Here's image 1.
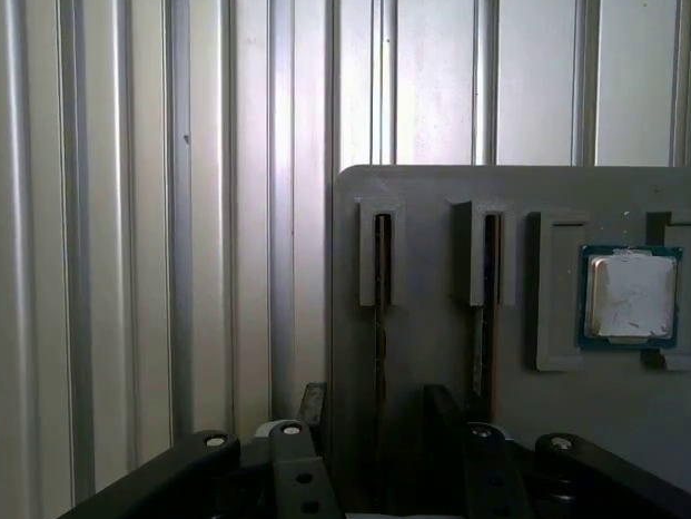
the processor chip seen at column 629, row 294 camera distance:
0.153 m
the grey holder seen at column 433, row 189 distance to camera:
0.161 m
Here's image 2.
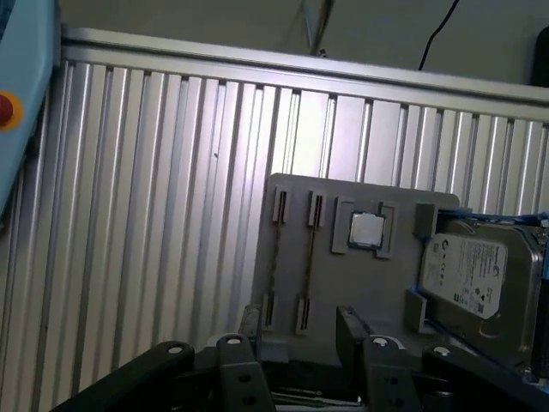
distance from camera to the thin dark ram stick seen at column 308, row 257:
0.354 m
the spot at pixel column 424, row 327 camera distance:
0.323 m
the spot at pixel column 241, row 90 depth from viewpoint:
0.359 m
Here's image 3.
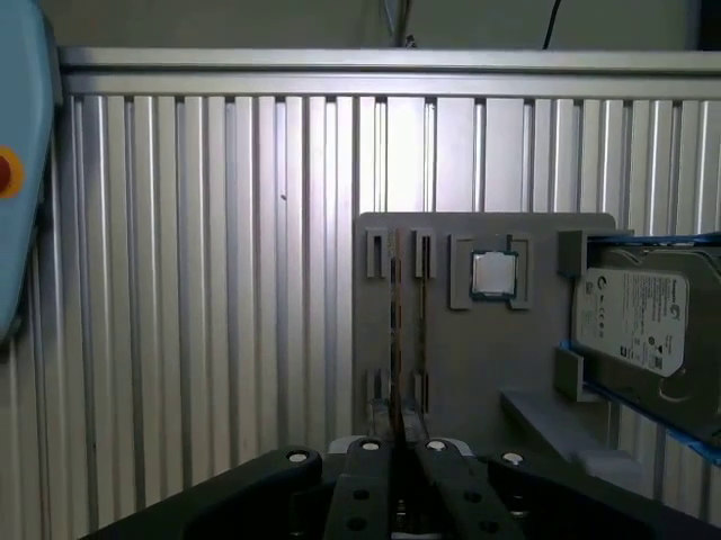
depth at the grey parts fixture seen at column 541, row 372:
0.356 m
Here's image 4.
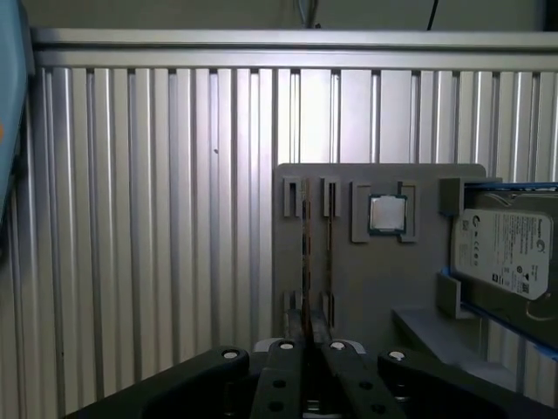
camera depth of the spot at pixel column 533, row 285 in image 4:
0.230 m
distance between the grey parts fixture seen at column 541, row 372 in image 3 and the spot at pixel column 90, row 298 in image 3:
0.368 m
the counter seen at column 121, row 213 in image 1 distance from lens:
0.169 m
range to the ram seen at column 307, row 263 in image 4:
0.328 m
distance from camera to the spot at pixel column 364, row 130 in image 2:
0.363 m
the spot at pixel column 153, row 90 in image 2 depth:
0.354 m
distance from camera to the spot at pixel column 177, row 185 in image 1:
0.169 m
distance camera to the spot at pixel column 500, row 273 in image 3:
0.339 m
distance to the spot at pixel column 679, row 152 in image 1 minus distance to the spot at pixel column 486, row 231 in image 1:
0.027 m
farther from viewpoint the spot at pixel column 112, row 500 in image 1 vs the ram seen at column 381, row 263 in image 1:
the ram seen at column 381, row 263 in image 1
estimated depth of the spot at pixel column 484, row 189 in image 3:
0.353 m
